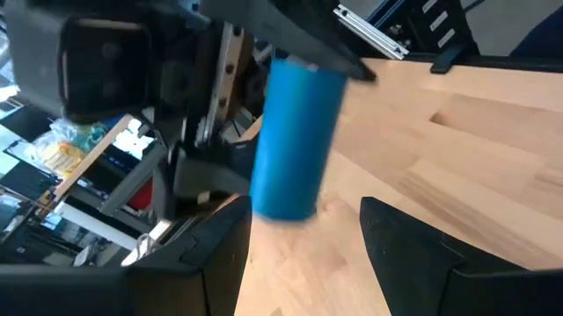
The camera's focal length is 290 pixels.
> how far is the blue cylinder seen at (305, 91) away from the gripper tips
(in inches) Reply in plain English.
Distance is 1.8 in.
